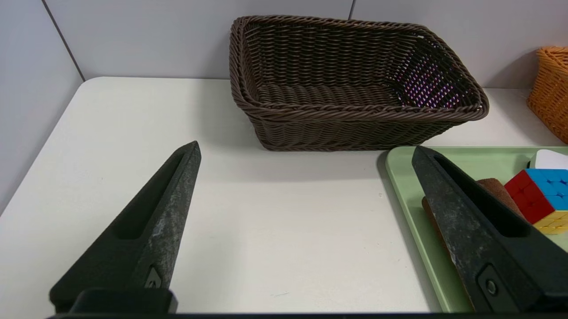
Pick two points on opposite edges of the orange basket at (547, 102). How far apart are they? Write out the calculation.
True size: about 13.2 cm
Edges: (547, 46), (547, 127)
Size in pixels = 127 - 46 = 81 px
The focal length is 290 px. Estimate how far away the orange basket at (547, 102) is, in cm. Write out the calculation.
Depth = focal length * true size / size in pixels = 290 * 13.2 / 81 = 47.3 cm
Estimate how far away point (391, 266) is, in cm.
29.2
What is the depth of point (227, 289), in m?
0.263
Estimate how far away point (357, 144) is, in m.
0.378
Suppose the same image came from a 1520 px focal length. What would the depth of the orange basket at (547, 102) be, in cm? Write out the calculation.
Depth = focal length * true size / size in pixels = 1520 * 13.2 / 81 = 247.7 cm
